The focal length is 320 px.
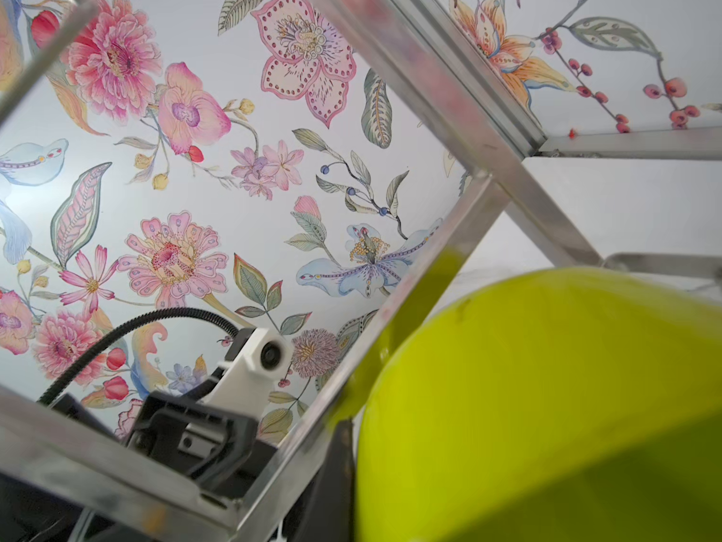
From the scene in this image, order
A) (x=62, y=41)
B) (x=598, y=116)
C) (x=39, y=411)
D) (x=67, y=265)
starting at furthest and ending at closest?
(x=67, y=265) → (x=62, y=41) → (x=598, y=116) → (x=39, y=411)

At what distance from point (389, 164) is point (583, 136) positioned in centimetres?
24.1

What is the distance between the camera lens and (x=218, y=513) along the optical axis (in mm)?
114

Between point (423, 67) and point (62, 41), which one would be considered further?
point (62, 41)

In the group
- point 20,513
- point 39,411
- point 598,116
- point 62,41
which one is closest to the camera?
point 39,411

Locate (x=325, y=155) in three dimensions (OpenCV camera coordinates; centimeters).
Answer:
(-5.2, -15.6, 45.2)

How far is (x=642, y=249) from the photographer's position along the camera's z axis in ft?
0.726

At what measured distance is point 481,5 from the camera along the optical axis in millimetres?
333

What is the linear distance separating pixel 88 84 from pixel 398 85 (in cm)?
48.8

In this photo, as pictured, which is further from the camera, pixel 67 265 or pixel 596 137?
pixel 67 265

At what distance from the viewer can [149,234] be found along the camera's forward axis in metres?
0.463

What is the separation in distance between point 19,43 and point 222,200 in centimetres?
28.4

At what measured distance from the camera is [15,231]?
17.38 inches

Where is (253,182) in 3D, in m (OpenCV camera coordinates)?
(-0.155, -0.120, 0.455)

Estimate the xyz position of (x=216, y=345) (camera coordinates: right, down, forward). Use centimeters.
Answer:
(-23.9, 11.3, 53.0)

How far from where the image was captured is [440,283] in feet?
0.385

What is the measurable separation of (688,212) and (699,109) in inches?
4.28

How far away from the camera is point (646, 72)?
0.855 ft

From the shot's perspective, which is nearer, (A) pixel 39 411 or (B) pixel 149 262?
(A) pixel 39 411

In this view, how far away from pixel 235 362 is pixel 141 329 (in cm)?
36.4

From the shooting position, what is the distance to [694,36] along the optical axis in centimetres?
21.5

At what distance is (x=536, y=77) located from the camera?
0.361 metres

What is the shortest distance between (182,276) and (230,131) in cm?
21.5
